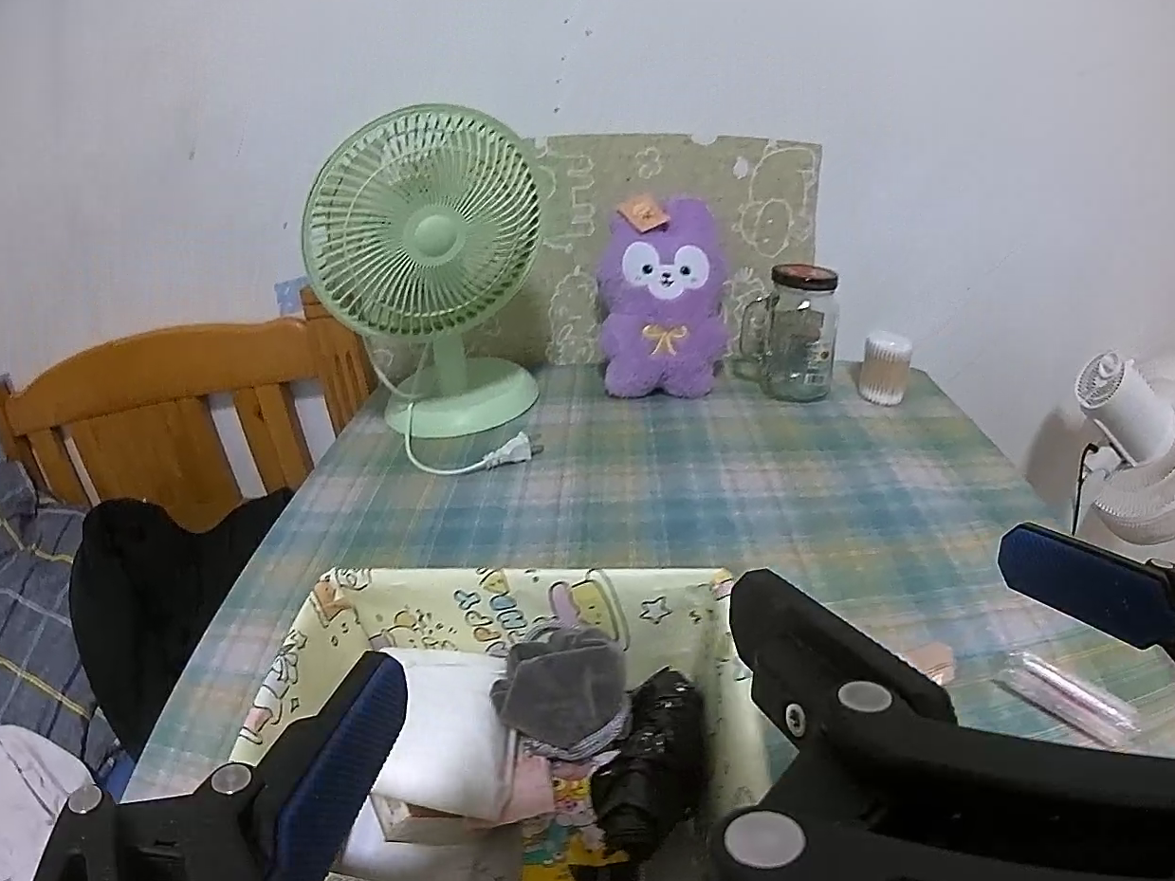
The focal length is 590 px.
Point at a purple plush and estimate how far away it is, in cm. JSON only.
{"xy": [662, 308], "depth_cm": 58.0}
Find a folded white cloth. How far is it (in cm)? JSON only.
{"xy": [444, 727], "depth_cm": 21.3}
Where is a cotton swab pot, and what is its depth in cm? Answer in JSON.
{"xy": [888, 370], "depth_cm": 59.3}
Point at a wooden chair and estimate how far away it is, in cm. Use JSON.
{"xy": [169, 403], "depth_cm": 69.2}
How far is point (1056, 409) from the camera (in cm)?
74.5
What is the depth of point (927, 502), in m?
0.457
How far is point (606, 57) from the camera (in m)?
0.506
